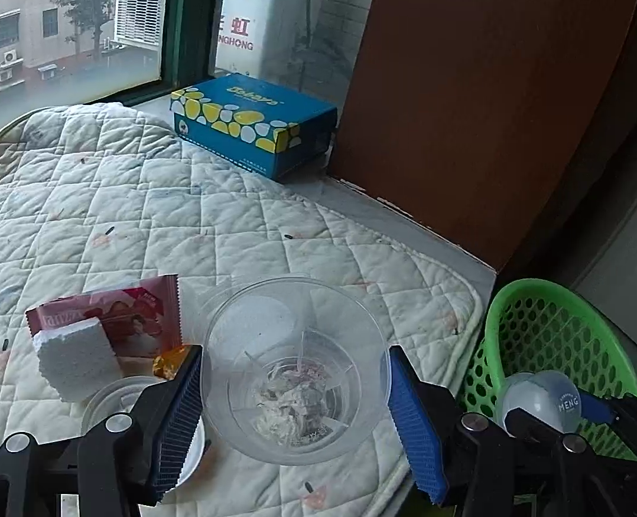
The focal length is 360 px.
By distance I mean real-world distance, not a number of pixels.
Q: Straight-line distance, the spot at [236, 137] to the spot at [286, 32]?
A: The distance is about 62.7 cm.
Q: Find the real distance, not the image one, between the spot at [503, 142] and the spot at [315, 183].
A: Estimated: 27.3 cm.
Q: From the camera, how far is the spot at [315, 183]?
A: Its depth is about 53.2 cm.
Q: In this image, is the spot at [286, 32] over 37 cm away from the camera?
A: Yes.
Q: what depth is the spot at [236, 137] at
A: I'd say 47.9 cm.
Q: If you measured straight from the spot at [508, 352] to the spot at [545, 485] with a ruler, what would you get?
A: That's roughly 46.2 cm.
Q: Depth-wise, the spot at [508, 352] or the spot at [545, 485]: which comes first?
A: The spot at [545, 485] is nearer the lens.
